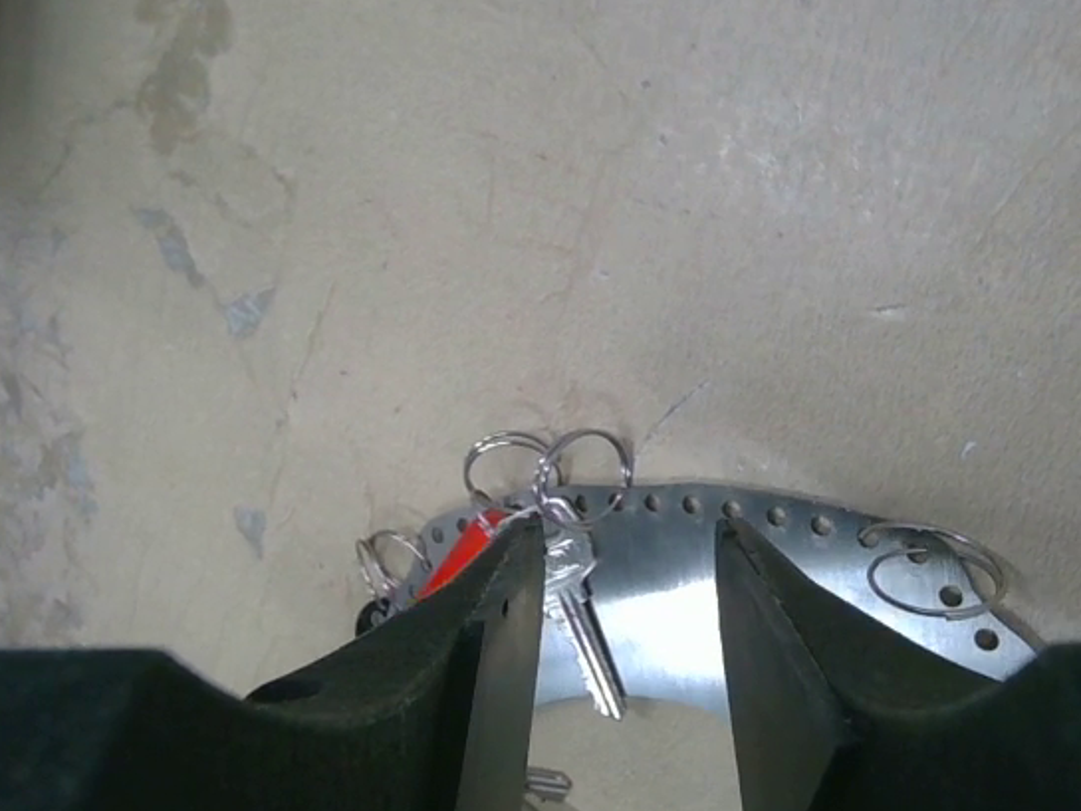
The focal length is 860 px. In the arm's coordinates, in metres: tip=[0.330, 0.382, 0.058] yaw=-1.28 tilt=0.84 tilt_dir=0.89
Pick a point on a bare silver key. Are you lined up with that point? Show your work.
Bare silver key: at (580, 631)
Where the gripper would land, going straight down: (732, 473)
Error right in the picture ≈ -0.039 m
Error up in the picture ≈ -0.045 m
Picture right, in the arm's axes = (cos(yaw), sin(yaw)) = (cos(-1.28), sin(-1.28)) = (0.287, -0.958)
Picture up, in the arm's axes = (-sin(yaw), cos(yaw)) = (0.958, 0.287)
Move = error right × picture right + error up × picture up = -0.039 × (0.287, -0.958) + (-0.045) × (0.958, 0.287) = (-0.054, 0.024) m
New position = tip + move = (0.330, 0.382) + (-0.054, 0.024) = (0.276, 0.406) m
Length of the move = √((-0.054)² + 0.024²) = 0.059 m
Lined up (within 0.02 m)? 0.059 ≥ 0.02, so no
